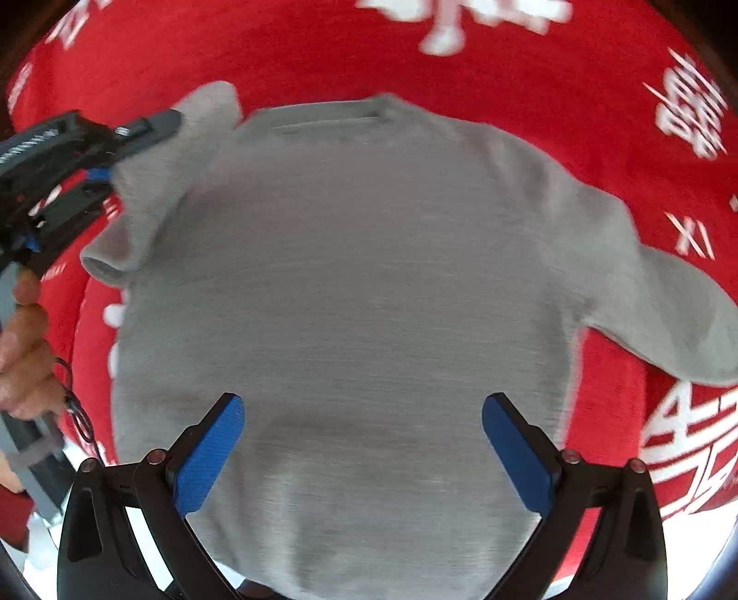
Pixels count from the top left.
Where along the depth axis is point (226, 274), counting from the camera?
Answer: 0.216 m
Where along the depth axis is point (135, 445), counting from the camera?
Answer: 0.197 m
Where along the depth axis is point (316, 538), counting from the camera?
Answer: 0.145 m
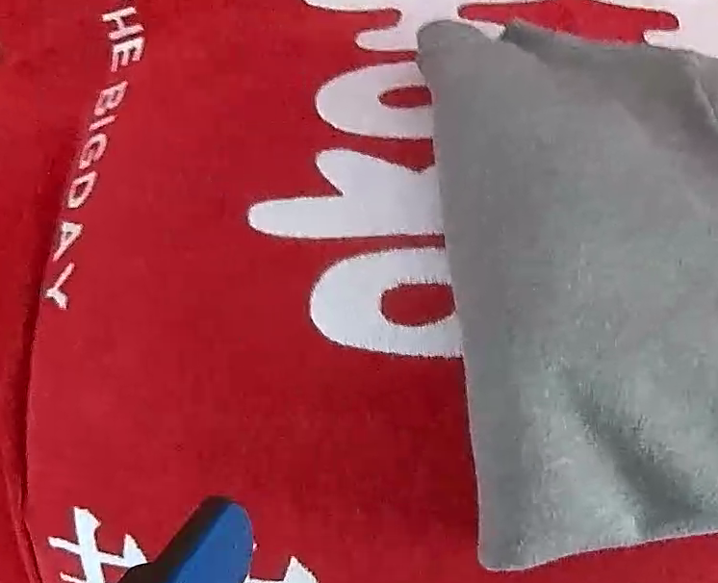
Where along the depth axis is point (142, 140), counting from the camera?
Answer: 0.417 m
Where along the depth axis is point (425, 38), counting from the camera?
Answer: 0.335 m
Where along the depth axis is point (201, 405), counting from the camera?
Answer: 0.335 m
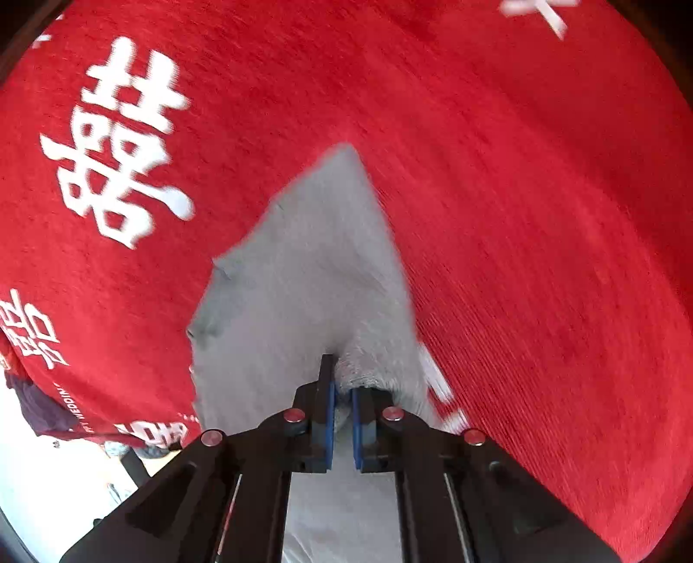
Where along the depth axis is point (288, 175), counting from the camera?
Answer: 0.195 m
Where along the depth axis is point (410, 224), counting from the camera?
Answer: 0.115 m
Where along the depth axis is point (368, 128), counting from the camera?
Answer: 0.134 m
